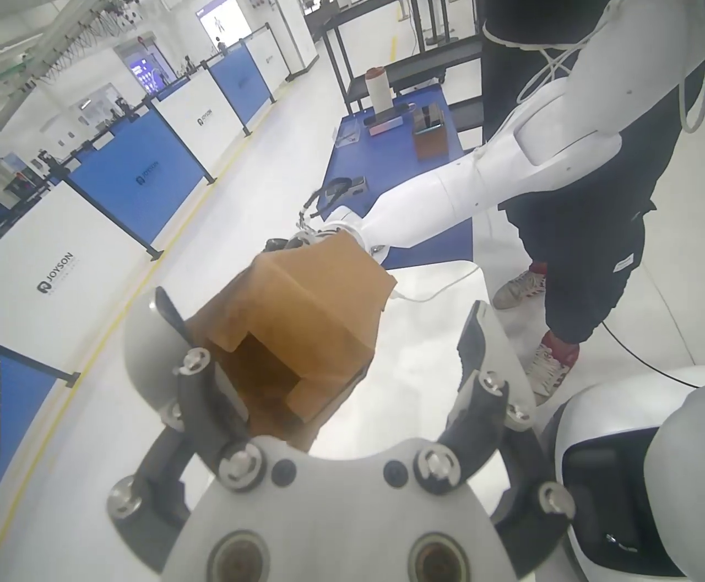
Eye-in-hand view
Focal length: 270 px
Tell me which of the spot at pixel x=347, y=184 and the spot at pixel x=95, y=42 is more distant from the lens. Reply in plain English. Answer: In this photo, of the spot at pixel x=347, y=184 and the spot at pixel x=95, y=42, the more distant one is the spot at pixel x=95, y=42.
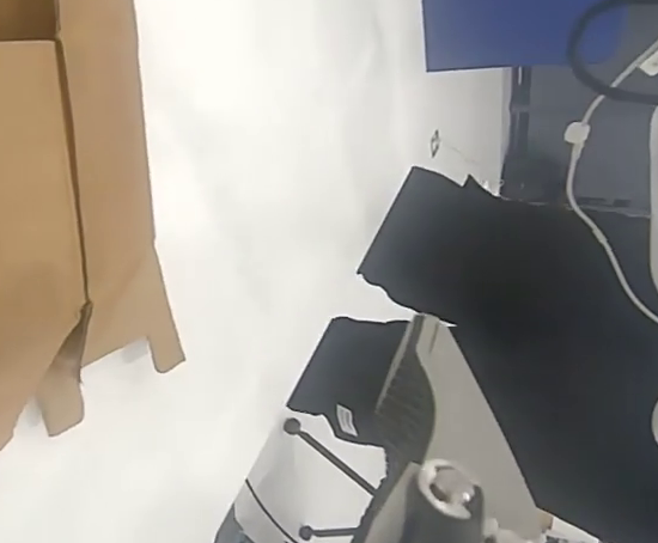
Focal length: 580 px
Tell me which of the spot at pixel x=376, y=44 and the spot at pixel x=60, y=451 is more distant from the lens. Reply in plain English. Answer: In this photo, of the spot at pixel x=376, y=44 and the spot at pixel x=60, y=451, the more distant one is the spot at pixel x=376, y=44.
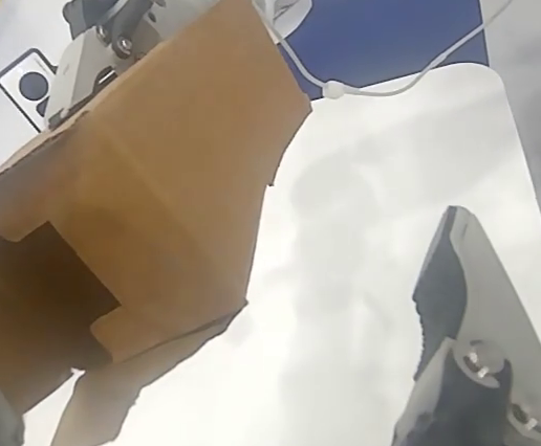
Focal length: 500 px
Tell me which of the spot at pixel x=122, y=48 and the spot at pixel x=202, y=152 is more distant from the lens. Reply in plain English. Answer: In this photo, of the spot at pixel x=122, y=48 and the spot at pixel x=202, y=152, the more distant one is the spot at pixel x=122, y=48.
